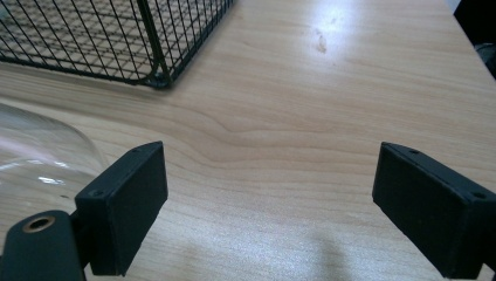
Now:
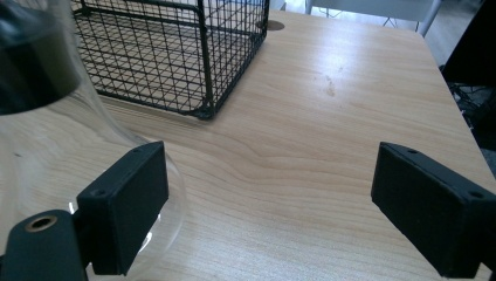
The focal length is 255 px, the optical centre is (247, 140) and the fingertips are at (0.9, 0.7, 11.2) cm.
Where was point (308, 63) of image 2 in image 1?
[293, 16]
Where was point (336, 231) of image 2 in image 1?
[330, 227]
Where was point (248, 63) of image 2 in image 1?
[218, 20]
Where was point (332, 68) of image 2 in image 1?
[323, 20]
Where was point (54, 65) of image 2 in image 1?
out of view
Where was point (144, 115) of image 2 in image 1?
[84, 88]
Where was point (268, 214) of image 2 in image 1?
[238, 210]
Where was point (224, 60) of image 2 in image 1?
[179, 17]
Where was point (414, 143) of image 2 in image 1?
[428, 103]
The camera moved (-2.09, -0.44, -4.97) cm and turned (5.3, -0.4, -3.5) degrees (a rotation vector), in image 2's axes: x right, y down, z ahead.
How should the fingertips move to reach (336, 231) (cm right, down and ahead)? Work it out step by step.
Same point in image 1: (330, 227)
Lens distortion: small
Corrected for the turn = (330, 227) rotated by (-5.3, 0.4, 3.5) degrees = (329, 260)
Parallax in y = 260 - 231 = 29 px
Pixels from centre = 260 - 140 = 120 px
Depth = (focal length * move down - pixels from centre * move ahead) / parallax = (255 * (-0.44) - 120 * (-4.97)) / 29 = (-112.2 - (-596.4)) / 29 = 484.2 / 29 = 16.7 cm
Right of the camera = (x - centre x) * depth / focal length = (336 - 247) * 16.7 / 255 = 5.8 cm
Down from the camera = (y - centre y) * depth / focal length = (231 - 140) * 16.7 / 255 = 6.0 cm
Offset = (right, down, depth) - fingertips = (5.8, 6.0, 16.7) - (0.9, 0.7, 11.2) = (4.9, 5.3, 5.5) cm
Between the fingers? no
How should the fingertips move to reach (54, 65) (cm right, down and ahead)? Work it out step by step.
Same point in image 1: out of view, so can't triangulate
Estimated depth ≈ 8.1 cm
Right of the camera = (x - centre x) * depth / focal length = (54 - 247) * 8.1 / 255 = -6.1 cm
Down from the camera = (y - centre y) * depth / focal length = (65 - 140) * 8.1 / 255 = -2.4 cm
Offset = (right, down, depth) - fingertips = (-6.1, -2.4, 8.1) - (0.9, 0.7, 11.2) = (-7.0, -3.1, -3.1) cm
Between the fingers? no
